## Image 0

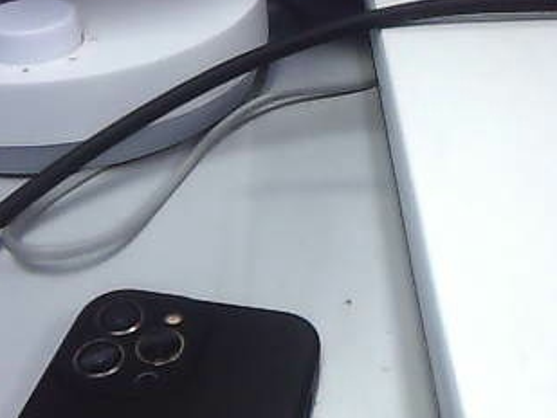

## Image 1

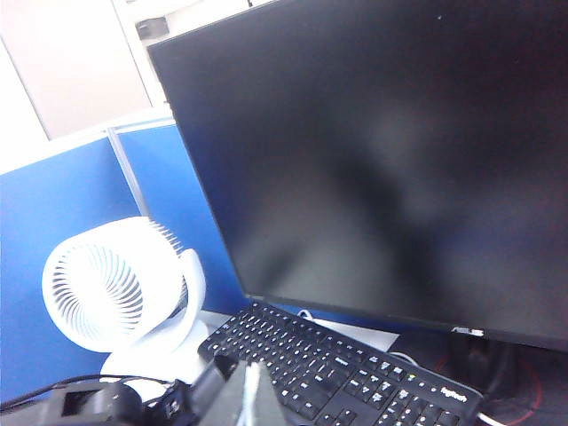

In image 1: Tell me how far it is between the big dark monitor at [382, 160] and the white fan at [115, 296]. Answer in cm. 47.8 cm
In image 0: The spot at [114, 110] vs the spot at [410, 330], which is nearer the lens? the spot at [410, 330]
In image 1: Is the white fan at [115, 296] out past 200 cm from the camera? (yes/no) no
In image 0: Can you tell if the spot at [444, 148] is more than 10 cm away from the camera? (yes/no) yes
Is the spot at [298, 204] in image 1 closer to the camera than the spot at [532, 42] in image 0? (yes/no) no
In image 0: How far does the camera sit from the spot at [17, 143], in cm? 34.9 cm
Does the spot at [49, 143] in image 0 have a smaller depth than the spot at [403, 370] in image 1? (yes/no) yes
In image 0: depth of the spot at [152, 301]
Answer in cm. 27.7 cm
